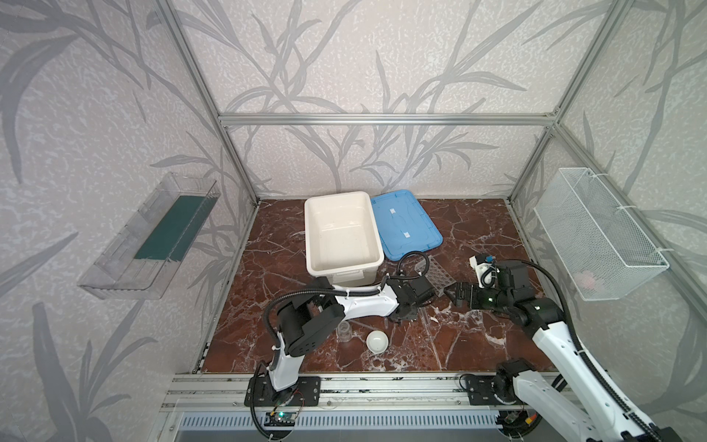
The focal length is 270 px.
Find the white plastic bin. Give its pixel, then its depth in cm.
(344, 246), 106.6 cm
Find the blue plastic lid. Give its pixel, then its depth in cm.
(405, 228), 112.0 cm
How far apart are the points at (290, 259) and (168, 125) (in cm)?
56.2
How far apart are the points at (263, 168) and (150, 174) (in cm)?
47.3
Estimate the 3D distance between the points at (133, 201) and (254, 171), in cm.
54.3
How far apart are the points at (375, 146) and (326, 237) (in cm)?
41.5
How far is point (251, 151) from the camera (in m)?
1.089
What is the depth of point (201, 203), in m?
0.712
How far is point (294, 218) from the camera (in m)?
1.172
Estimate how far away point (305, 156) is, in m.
1.111
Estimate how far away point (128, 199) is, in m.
0.635
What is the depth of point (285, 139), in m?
1.048
